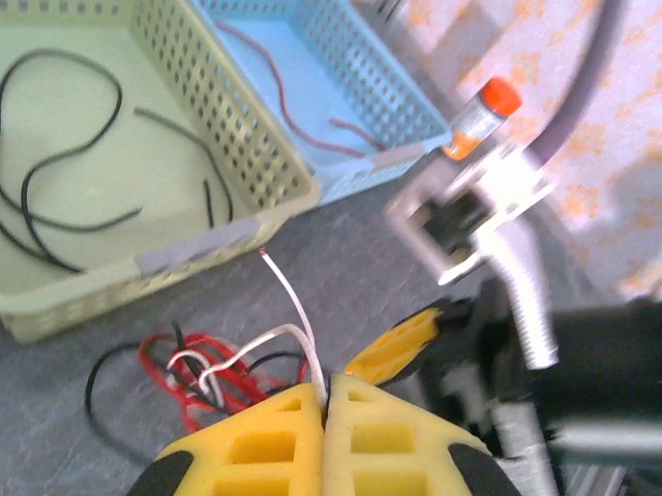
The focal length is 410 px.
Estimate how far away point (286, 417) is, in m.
0.072
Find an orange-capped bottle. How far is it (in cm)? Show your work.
Position in the image: (498, 100)
Edge pixels: (465, 106), (492, 133)
Apparent size = √((492 − 465)² + (133 − 106)²) = 38 px
Real size ≈ 4.8 cm
Distance = focal length × real size ÷ apparent size = 410 × 4.8 ÷ 38 = 51.8 cm
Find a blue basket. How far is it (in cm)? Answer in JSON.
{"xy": [338, 71], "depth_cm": 51.2}
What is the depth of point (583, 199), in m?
0.623
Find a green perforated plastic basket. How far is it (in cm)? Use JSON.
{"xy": [159, 47], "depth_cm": 38.0}
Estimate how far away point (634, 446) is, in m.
0.129
